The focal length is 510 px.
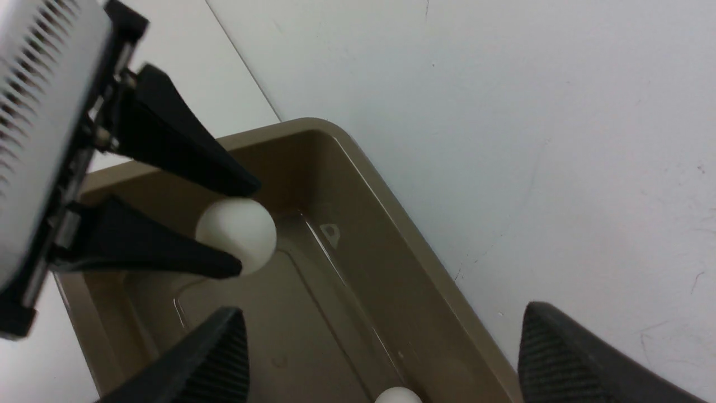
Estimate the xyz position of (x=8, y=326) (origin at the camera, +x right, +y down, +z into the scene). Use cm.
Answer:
(-12.2, 3.9, 17.2)

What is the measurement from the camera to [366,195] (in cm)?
40.4

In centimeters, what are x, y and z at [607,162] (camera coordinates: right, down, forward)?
(11.9, -2.4, 25.4)

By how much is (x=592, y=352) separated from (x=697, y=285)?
0.183 metres

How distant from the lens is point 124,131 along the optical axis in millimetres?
229

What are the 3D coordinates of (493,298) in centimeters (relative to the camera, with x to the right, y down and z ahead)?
(8.7, 6.2, 35.7)

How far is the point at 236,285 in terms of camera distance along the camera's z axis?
42.1 cm

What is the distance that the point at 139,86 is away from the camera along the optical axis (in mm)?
218

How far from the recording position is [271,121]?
0.535 metres

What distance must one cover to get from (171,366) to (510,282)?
0.924 ft

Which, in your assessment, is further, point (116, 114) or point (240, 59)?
point (240, 59)

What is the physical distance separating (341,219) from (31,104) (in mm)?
295

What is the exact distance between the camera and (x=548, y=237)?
0.300 meters

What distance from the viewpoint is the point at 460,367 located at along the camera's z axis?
0.370 meters

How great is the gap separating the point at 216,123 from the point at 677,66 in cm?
41.1

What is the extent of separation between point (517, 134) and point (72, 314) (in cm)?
27.3

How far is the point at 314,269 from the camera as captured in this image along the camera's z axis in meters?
0.452

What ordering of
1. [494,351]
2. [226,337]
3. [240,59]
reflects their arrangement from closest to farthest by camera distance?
[226,337] < [494,351] < [240,59]

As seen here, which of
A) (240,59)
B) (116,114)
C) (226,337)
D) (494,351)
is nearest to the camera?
(226,337)

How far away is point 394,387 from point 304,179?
7.62 inches

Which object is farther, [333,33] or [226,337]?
[333,33]

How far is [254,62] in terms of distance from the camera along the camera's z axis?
21.48 inches

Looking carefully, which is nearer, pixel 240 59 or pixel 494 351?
pixel 494 351
